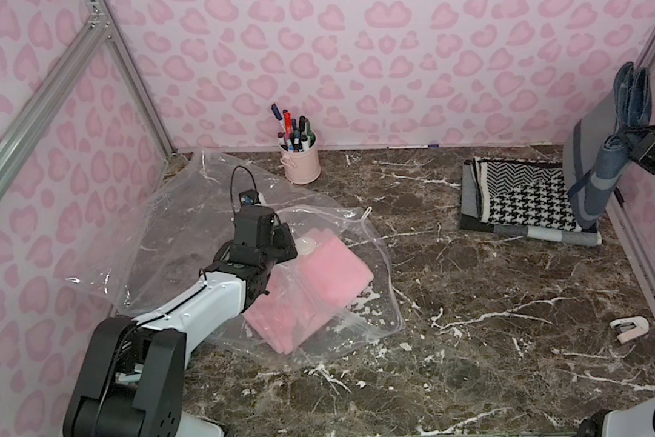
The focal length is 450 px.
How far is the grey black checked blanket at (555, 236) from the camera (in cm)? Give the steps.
Real size ≈ 20.2 cm
Endpoints: (508, 234), (602, 238)
Size in the image = √((602 - 508)² + (238 - 234)²) = 94 px
Distance = focal length × real size / size in the image = 450 × 20.2 / 94 = 96.7 cm
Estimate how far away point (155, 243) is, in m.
1.048
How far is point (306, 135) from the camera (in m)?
1.080
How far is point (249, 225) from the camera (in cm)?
71.1
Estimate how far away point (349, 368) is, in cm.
86.4
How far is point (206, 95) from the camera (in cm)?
114.0
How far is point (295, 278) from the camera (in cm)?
89.3
